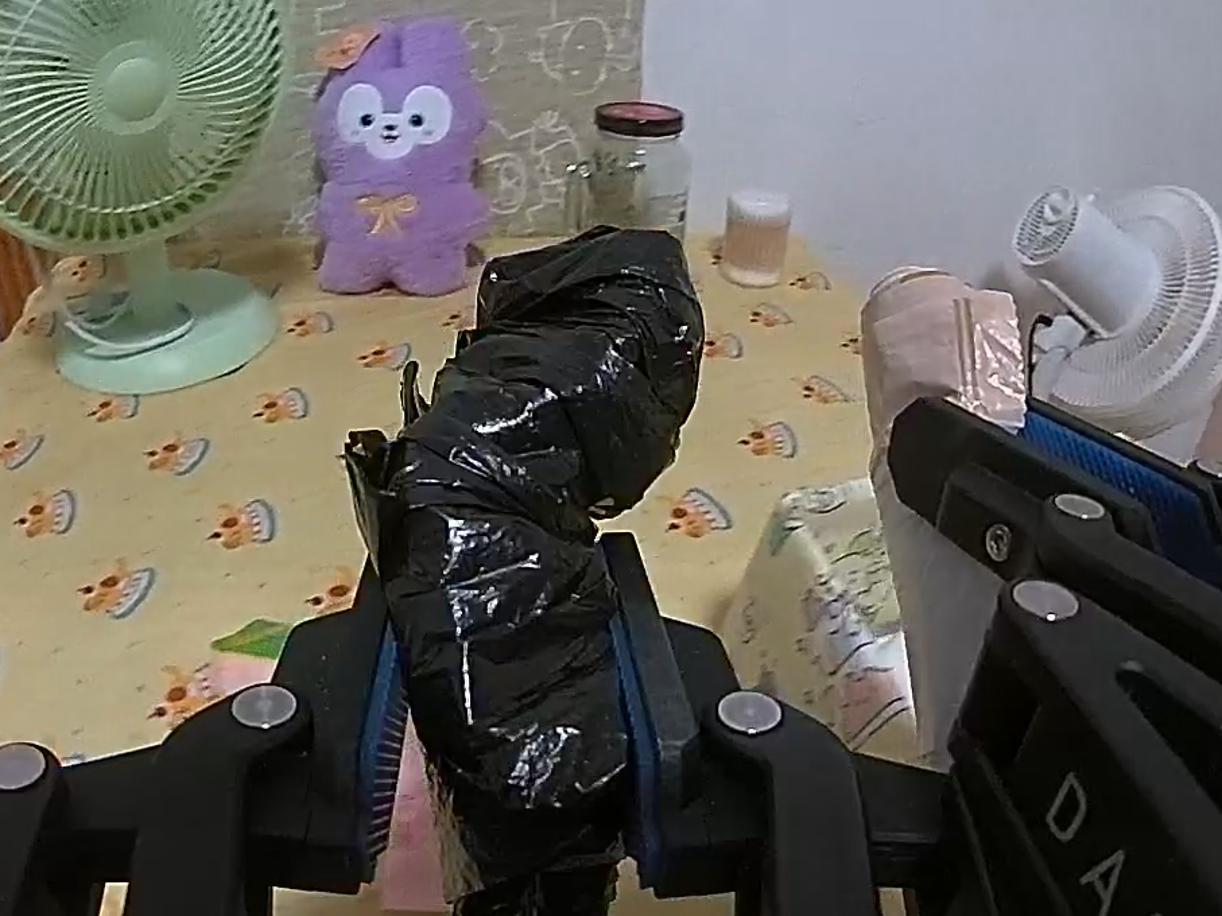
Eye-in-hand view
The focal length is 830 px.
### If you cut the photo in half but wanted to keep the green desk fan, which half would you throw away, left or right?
Right.

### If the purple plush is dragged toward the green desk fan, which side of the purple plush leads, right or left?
Left.

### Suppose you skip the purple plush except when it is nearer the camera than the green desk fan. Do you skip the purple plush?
Yes.

